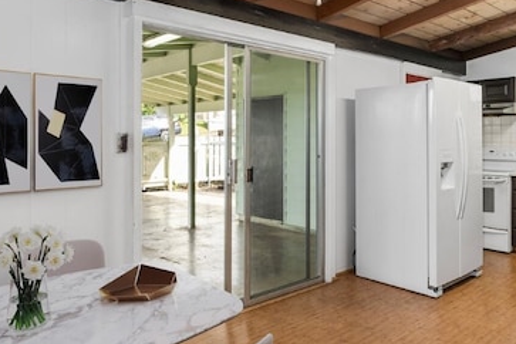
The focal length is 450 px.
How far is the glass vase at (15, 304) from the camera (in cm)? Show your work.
Endpoints: (13, 282), (14, 330)
True span ≈ 16.1 cm
Apparent span = sqrt((14 - 13)^2 + (330 - 282)^2) = 48 px
Depth = focal length * true span / apparent span = 450 * 16.1 / 48 = 150.9 cm
